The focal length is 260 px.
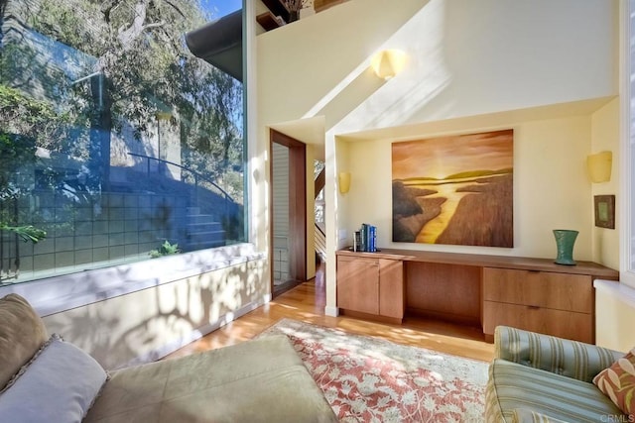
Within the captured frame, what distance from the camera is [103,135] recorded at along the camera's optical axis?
84.1 inches

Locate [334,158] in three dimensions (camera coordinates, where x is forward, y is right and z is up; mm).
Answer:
(3139, 206, 625)

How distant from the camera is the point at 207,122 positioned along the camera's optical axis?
3.05 m

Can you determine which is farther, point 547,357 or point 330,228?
point 330,228

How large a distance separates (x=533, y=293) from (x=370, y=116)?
2.28 metres

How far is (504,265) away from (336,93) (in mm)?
2484

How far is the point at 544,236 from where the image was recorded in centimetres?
263

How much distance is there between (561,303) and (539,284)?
199 mm

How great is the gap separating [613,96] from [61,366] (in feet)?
12.5

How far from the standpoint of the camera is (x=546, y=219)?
261 centimetres

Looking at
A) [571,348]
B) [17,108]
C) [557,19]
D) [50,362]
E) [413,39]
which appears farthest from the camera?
[413,39]

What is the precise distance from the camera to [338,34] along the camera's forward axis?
10.1 ft

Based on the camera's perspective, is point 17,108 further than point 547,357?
Yes

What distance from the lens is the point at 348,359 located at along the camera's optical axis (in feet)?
7.25

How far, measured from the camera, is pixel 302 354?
2.31 metres

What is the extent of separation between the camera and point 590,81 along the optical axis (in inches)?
82.4

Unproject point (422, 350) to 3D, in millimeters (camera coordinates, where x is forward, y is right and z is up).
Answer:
(2361, 936, -1242)

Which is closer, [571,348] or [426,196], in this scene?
[571,348]

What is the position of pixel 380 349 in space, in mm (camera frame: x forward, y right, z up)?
(2377, 567, -1242)

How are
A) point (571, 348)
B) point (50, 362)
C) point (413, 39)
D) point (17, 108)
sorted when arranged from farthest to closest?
point (413, 39) > point (17, 108) > point (571, 348) > point (50, 362)

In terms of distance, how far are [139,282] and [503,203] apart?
3.49m

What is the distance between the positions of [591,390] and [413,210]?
2.10 meters

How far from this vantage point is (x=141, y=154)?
2.41 m
